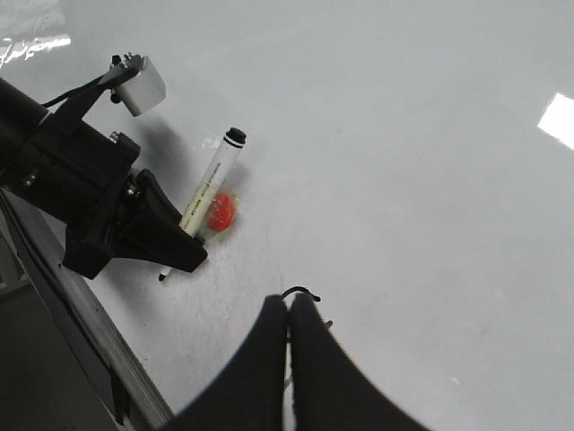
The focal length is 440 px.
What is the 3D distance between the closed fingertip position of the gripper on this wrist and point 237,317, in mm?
226

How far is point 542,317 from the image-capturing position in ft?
0.856

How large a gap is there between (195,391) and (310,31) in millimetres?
295

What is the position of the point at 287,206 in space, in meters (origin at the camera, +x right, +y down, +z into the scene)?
(-0.002, 0.001, 0.335)

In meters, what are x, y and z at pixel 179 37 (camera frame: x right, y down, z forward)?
(-0.102, -0.156, 0.408)

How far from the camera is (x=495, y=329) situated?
26.9cm

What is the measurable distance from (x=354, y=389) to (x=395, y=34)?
1.015 ft

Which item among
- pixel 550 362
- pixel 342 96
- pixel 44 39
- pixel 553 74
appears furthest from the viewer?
pixel 44 39

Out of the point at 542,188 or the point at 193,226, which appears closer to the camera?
the point at 542,188

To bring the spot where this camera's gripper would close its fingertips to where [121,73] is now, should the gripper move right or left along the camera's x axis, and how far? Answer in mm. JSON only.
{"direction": "left", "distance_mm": 99}

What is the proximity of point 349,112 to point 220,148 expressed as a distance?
0.100 meters

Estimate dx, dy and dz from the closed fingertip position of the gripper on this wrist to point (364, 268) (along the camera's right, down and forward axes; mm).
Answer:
(51, 11, 187)

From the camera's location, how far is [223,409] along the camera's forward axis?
0.065m

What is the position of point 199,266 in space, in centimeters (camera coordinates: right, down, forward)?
(-7.3, 4.8, 35.3)

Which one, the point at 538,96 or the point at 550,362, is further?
the point at 538,96

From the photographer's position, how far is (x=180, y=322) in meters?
0.350

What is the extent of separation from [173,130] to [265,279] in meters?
0.159

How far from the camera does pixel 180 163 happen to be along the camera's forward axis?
379 mm

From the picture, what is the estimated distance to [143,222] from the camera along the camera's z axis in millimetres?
296

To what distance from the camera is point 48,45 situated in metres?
0.476

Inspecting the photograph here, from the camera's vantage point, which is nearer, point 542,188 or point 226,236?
point 542,188

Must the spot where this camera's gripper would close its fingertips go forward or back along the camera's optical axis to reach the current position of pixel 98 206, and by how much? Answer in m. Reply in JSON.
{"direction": "forward", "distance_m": 0.149}

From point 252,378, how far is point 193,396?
0.964 ft

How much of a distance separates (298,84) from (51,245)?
27.1cm

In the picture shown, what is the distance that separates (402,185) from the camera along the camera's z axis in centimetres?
30.5

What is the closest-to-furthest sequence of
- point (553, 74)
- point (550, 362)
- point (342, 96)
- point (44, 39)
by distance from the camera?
point (550, 362) → point (553, 74) → point (342, 96) → point (44, 39)

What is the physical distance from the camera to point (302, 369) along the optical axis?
0.077 metres
